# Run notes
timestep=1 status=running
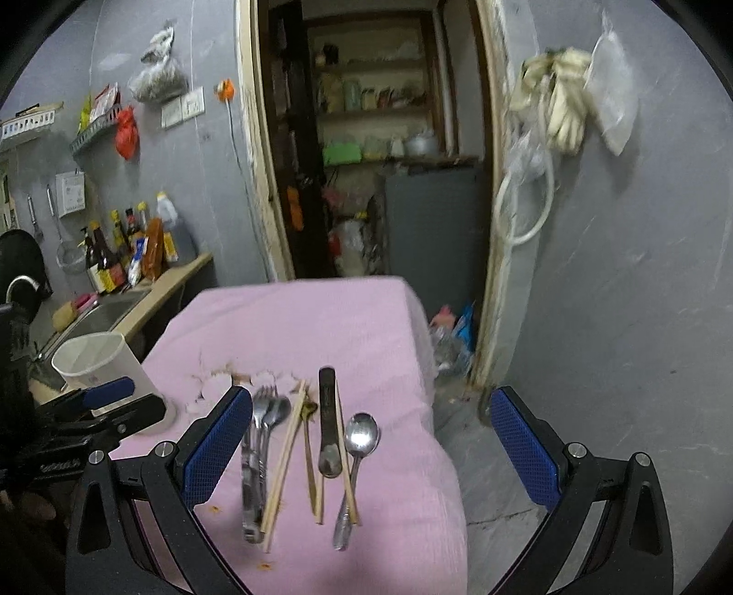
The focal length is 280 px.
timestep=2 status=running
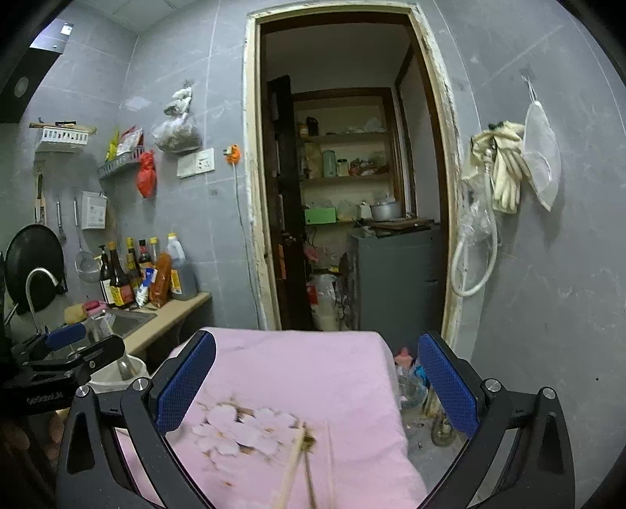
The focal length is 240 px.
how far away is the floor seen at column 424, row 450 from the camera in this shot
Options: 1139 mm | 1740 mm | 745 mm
745 mm
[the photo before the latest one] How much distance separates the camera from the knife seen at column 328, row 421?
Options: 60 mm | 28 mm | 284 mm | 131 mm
284 mm
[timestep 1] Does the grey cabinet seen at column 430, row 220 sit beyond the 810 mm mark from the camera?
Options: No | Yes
Yes
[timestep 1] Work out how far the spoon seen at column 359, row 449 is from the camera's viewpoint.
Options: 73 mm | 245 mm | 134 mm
245 mm
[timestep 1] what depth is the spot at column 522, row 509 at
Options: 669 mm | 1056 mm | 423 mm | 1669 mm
669 mm
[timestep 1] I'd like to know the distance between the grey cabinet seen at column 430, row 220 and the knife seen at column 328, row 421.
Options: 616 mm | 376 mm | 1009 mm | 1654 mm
1009 mm
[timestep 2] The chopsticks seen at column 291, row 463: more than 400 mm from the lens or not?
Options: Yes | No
No
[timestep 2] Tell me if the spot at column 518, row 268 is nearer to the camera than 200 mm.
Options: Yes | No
No
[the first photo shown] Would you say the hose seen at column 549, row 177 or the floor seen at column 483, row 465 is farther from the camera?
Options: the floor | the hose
the floor
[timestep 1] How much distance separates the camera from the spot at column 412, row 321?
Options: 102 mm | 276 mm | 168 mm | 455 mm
455 mm
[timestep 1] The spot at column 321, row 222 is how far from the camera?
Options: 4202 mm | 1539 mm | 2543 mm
1539 mm
